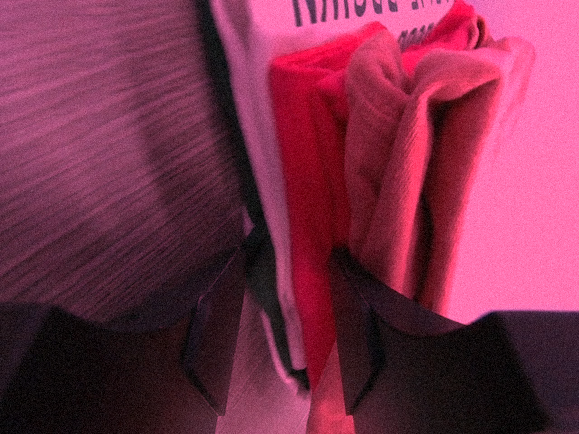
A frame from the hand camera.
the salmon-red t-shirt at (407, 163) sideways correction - Right 36 millimetres
